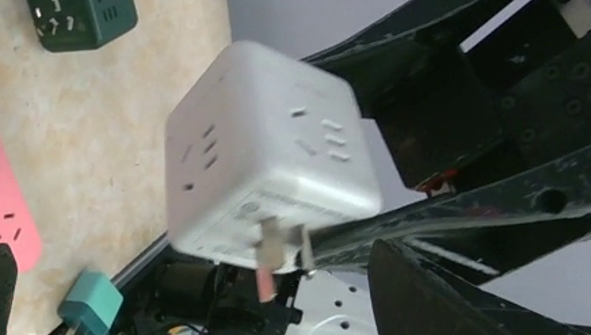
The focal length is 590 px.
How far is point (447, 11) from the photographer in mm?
229

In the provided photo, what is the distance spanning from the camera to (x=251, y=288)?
513 mm

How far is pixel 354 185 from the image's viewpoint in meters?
0.19

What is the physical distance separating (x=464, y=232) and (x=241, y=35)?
628 millimetres

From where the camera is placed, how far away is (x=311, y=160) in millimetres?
184

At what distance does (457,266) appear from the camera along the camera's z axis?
22.6 centimetres

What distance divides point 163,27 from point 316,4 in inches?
9.46

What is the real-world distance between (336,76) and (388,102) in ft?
0.15

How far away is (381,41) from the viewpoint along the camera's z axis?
0.23m

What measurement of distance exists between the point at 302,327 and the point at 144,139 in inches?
9.10

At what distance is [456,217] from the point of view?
19.8 cm

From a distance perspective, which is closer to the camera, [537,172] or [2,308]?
[2,308]

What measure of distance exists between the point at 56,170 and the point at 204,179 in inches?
12.02

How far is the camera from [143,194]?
56.3 centimetres

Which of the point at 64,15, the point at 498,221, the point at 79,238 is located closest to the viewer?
the point at 498,221

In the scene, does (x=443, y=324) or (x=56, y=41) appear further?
(x=56, y=41)

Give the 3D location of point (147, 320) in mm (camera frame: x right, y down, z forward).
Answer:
(-144, 149, 552)

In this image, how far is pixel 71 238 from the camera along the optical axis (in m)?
0.47

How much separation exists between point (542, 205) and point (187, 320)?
1.388 ft

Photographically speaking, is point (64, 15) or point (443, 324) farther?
point (64, 15)

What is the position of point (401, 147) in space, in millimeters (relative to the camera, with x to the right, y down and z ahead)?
(45, -9, 267)

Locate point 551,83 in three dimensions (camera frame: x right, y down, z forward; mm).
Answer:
(89, -30, 226)

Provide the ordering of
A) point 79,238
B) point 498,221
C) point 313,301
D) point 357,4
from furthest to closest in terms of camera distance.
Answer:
1. point 357,4
2. point 313,301
3. point 79,238
4. point 498,221
